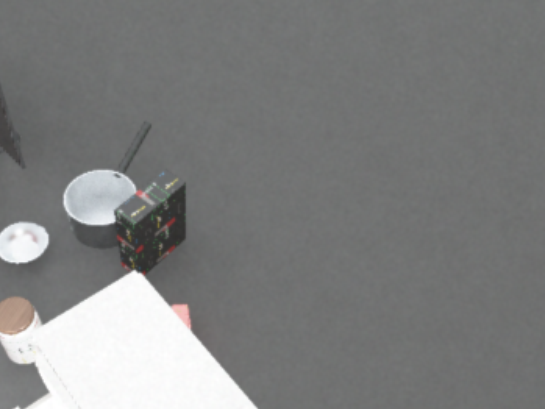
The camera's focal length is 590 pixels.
- Estimate how far from the lens the jar located at (16,328) is. Give it in m.
- 1.05 m
- Estimate how far from the lens the pot located at (100,199) is. Give it in m.
- 1.45 m
- Estimate how far from the lens the spot at pixel (117,197) is. Give it in m.
- 1.46 m
- Estimate how far from the lens the spot at pixel (458,14) is. Give it in m.
- 2.17 m
- Estimate how far from the lens the spot at pixel (127,99) is. Give it in m.
- 1.71 m
- Estimate how far from the lens the spot at pixel (141,369) is. Give it in m.
- 0.67 m
- Work out how far the spot at pixel (17,256) is from the camera's viewpoint. Give it in m.
- 1.31 m
- does the spot at pixel (21,319) exceed 2.1 m in distance from the camera
- nope
